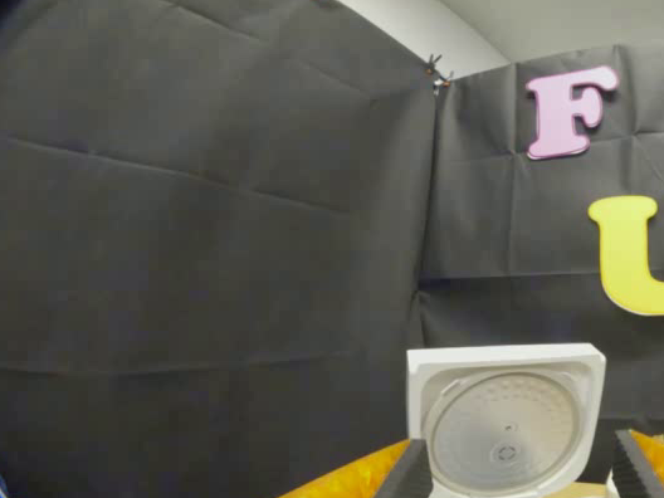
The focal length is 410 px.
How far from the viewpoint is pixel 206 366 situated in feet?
2.642

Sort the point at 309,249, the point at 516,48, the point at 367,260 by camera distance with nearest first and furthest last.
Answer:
1. the point at 309,249
2. the point at 367,260
3. the point at 516,48

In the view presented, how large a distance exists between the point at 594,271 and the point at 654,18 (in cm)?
257.3

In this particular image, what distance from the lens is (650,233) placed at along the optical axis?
0.721m

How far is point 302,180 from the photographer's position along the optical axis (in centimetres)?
103.1

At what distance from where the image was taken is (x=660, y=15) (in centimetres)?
163.2

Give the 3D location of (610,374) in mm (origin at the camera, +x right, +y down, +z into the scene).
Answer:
(622, 343, 724)

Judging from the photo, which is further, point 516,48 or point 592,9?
point 516,48

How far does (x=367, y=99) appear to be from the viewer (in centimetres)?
121.3

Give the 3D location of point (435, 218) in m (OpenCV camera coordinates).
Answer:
(0.340, -0.116, 1.293)

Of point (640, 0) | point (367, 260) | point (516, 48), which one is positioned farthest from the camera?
point (516, 48)

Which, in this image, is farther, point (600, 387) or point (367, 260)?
point (367, 260)

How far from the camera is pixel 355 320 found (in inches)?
42.74

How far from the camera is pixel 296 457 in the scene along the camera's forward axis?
87.9cm

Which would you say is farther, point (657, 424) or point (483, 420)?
point (657, 424)

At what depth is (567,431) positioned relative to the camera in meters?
0.422

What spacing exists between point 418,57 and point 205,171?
1.036m

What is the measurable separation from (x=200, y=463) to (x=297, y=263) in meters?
0.581

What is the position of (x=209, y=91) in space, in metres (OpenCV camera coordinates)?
(-0.329, -0.401, 0.861)

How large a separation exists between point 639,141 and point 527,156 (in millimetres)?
350

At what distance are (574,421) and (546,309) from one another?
1.776 feet

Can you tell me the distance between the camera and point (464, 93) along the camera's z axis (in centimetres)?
137.5

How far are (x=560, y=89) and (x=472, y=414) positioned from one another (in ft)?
3.798
